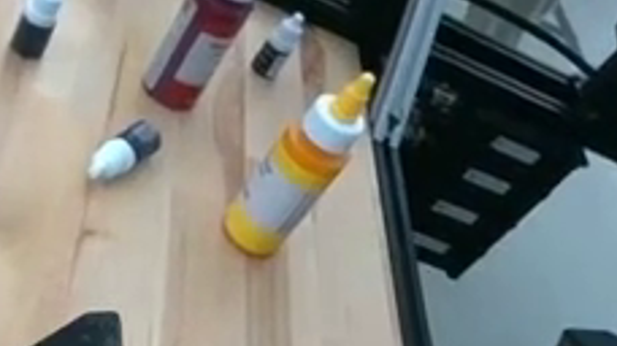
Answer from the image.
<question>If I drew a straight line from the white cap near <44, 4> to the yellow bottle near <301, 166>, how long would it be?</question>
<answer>16.3 centimeters</answer>
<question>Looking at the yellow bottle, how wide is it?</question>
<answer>3.2 centimeters</answer>
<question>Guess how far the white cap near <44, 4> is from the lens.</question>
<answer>46.1 centimeters</answer>
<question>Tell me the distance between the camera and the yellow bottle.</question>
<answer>42.7 centimeters</answer>
